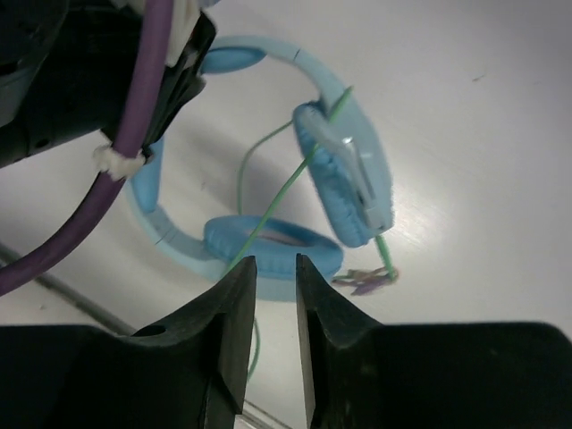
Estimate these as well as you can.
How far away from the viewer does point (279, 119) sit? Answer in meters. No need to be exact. 0.44 meters
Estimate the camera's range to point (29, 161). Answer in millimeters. 411 millimeters
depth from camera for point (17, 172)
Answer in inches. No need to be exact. 16 inches
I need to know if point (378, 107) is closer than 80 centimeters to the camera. yes
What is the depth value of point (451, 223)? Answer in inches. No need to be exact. 18 inches
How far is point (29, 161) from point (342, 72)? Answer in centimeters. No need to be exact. 39 centimeters
